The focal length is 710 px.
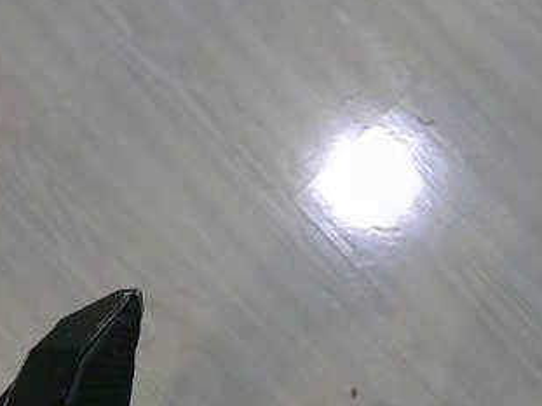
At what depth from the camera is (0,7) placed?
29.78 inches

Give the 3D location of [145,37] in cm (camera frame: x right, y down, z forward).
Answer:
(-12.9, -17.1, 73.7)

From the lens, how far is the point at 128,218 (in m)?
0.714

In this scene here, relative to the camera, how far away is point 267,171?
27.86 inches

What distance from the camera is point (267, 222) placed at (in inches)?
27.60

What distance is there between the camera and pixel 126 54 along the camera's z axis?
2.416ft

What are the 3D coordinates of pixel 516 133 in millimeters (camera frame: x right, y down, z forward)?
(245, -69, 697)

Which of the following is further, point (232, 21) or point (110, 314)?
point (232, 21)

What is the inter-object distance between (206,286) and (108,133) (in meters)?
0.186

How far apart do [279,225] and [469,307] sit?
20.1 cm

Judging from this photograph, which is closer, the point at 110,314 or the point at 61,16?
the point at 110,314

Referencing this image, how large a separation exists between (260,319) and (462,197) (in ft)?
0.760

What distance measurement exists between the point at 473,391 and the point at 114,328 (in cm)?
62.2

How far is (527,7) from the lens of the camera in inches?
28.15

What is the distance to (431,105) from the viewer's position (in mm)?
708

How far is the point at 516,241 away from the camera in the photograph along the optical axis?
67.9 cm

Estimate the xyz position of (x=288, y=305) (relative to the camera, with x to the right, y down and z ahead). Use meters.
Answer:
(0.017, 0.100, 0.686)

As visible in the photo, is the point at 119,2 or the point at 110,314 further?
the point at 119,2

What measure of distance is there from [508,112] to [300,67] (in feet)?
0.700

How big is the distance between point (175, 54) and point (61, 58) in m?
0.119

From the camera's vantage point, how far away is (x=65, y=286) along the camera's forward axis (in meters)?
0.710
